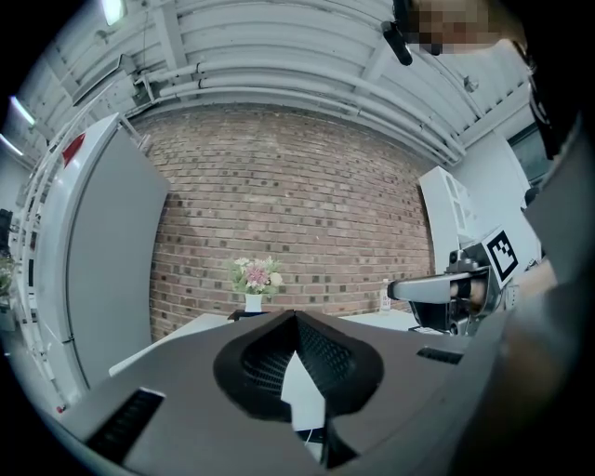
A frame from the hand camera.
need distance pixel 291,259 to pixel 178,278
Give it in centimetres. -> 69.8 centimetres
please estimate depth for pixel 378,345
Give it in centimetres. -> 4.7 centimetres
How far away does pixel 390,216 sit from the point where this was shot, in centimetres? -> 102.2 centimetres
